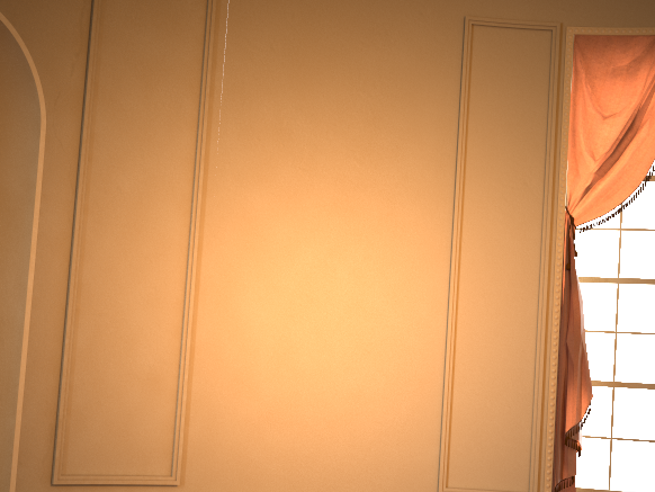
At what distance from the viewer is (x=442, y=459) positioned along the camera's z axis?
18.5 ft

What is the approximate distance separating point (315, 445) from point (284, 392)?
35 cm

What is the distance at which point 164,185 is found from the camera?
17.2ft

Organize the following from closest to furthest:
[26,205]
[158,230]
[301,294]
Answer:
[26,205] < [158,230] < [301,294]

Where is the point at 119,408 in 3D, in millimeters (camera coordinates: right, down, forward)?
(-1049, 817, 4973)

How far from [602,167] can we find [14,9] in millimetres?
3322

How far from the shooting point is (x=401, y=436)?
564 cm

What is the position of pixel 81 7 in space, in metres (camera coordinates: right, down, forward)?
(-1.21, -1.17, 5.02)

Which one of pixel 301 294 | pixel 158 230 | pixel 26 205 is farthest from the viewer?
pixel 301 294

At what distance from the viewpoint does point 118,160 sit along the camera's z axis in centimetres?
510

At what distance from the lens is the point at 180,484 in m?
5.13

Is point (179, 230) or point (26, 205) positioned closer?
point (26, 205)

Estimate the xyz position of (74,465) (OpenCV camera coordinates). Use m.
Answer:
(-1.23, 1.07, 4.78)

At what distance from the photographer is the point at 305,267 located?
18.4ft

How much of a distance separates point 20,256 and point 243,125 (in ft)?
4.82

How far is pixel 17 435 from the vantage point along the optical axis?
15.0 feet

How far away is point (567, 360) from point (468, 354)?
1.84 feet

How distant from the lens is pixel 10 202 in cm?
481

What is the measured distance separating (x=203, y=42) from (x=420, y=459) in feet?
8.57

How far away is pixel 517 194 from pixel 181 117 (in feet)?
6.59

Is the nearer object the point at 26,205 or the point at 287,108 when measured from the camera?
the point at 26,205

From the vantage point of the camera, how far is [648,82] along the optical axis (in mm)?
5973
